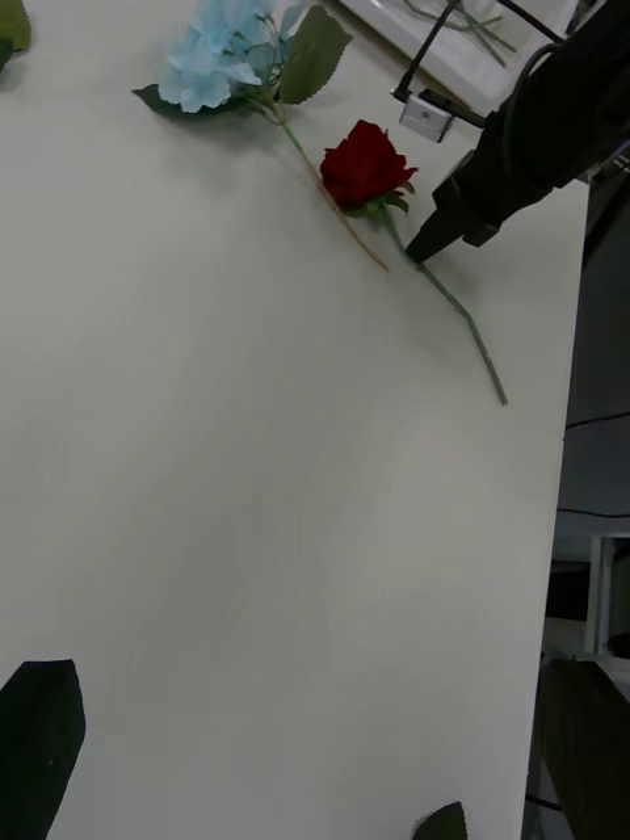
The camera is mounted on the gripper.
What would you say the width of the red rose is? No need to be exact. approx. 70mm
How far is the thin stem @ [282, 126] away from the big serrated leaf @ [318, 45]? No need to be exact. approx. 94mm
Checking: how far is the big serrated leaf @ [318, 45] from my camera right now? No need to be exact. approx. 507mm
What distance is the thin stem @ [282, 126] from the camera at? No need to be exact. approx. 498mm
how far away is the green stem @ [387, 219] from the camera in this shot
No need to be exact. approx. 532mm
